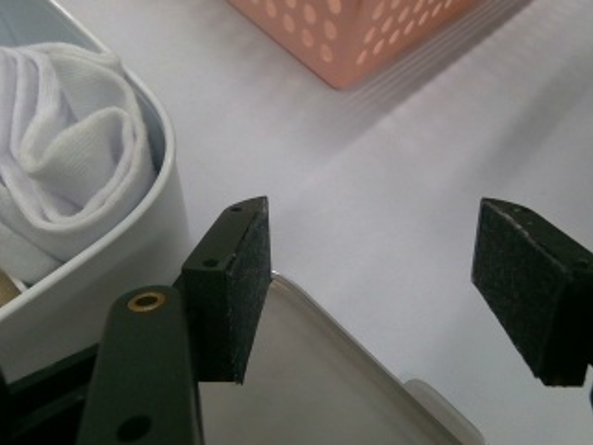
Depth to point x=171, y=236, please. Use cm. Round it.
approx. 15 cm

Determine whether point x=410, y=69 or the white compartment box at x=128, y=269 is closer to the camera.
the white compartment box at x=128, y=269

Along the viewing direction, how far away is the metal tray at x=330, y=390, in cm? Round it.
approx. 16 cm

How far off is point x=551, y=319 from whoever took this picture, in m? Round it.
approx. 0.07 m

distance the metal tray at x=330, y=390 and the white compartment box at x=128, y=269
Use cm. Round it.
approx. 9 cm

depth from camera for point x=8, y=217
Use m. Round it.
approx. 0.11 m

